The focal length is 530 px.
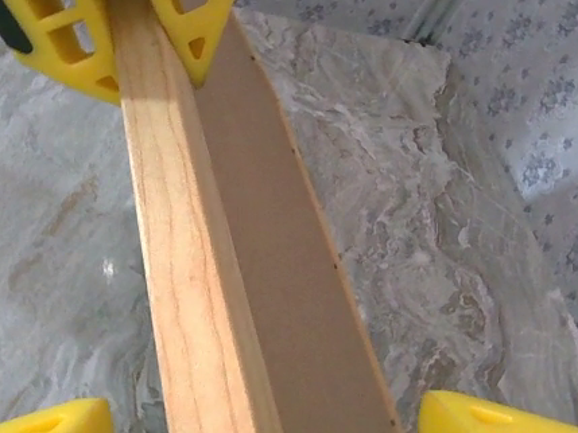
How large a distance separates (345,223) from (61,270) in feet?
0.88

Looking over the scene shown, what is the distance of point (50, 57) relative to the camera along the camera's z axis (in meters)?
0.14

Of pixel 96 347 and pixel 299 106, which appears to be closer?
pixel 96 347

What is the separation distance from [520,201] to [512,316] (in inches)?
6.85

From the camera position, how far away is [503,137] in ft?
2.26

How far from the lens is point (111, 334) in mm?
382

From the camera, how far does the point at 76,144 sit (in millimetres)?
469

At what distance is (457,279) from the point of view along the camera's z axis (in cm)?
53.4

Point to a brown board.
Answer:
[286, 274]

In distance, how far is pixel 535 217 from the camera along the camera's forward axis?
63.3 centimetres

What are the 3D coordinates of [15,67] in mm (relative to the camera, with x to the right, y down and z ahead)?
(-266, -145, 496)

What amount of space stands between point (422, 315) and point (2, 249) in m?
0.36

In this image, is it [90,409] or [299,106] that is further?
[299,106]

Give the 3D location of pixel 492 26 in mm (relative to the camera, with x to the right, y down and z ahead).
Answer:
(273, -256, 720)

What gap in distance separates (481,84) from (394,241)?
1.068 feet

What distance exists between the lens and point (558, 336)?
536 millimetres

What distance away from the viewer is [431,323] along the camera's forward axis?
49.1 centimetres

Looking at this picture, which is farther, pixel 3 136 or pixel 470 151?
pixel 470 151
